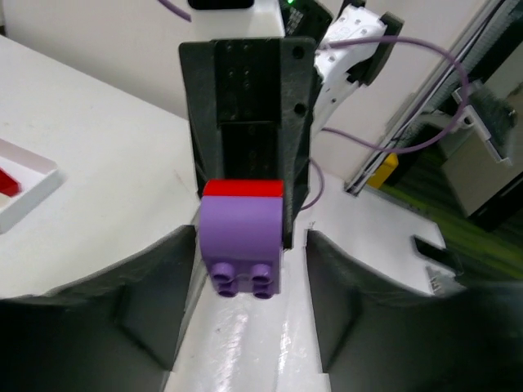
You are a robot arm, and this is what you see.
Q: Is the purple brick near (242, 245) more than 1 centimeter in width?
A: Yes.
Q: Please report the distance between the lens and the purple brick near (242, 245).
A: 12 centimeters, roughly.
